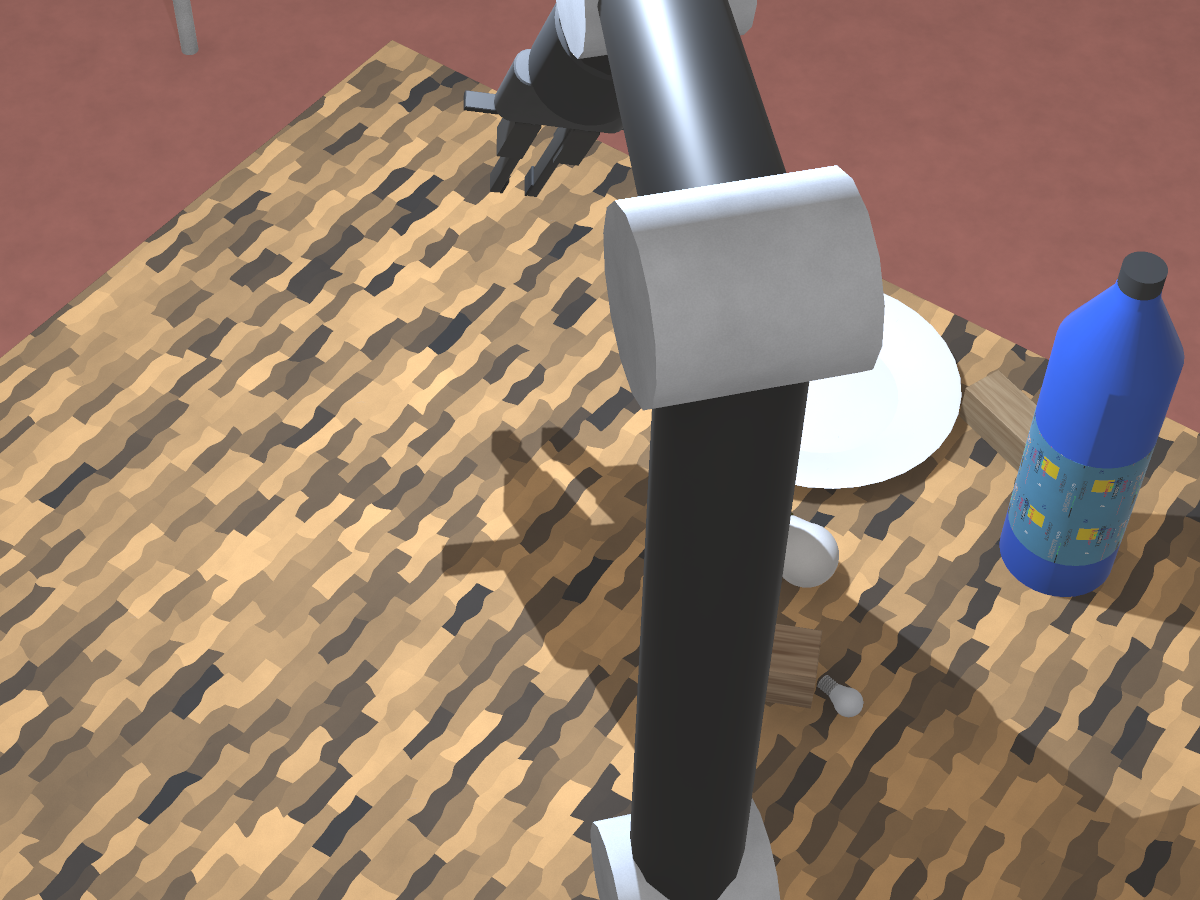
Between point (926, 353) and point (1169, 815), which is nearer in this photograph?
point (1169, 815)

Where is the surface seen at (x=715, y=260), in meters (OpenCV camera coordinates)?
(0.045, -0.075, 0.800)

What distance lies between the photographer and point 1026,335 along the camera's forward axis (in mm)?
3021

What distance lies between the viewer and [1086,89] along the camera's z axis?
3384 millimetres

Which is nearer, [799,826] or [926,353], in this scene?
[799,826]

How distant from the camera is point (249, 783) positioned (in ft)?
4.71

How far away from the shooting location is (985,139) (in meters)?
3.30

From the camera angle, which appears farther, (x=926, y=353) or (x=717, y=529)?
(x=926, y=353)

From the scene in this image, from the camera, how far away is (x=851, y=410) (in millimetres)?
1665

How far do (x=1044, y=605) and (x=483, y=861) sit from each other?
0.47 meters

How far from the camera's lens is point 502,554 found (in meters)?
1.57

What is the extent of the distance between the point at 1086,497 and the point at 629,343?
27.63 inches

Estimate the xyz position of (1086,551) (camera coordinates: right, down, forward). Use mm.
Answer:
(361, 75, 1509)

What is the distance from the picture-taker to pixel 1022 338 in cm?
301.7

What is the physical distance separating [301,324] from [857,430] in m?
0.48

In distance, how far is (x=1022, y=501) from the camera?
1512mm

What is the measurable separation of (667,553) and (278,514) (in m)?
0.71
